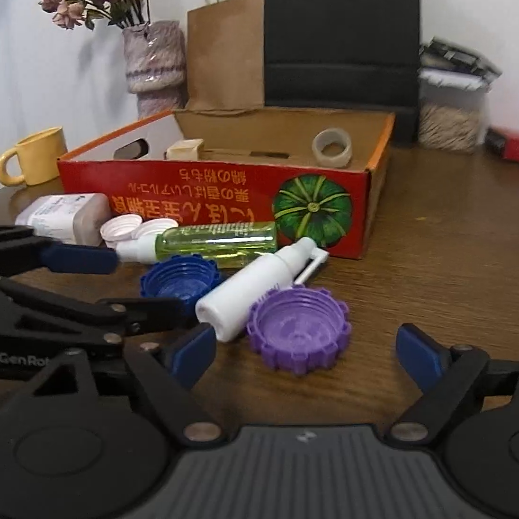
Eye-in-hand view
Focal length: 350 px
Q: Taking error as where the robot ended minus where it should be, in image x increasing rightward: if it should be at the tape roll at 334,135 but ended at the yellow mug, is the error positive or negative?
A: Negative.
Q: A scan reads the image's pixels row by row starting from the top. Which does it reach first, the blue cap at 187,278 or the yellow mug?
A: The yellow mug.
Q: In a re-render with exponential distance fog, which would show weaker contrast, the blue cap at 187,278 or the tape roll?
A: The tape roll.
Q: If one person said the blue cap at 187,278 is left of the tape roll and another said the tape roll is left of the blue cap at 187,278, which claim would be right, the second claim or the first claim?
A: The first claim.
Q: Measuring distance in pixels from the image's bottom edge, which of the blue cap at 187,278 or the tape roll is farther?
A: The tape roll.
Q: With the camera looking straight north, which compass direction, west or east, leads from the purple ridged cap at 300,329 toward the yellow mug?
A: West.
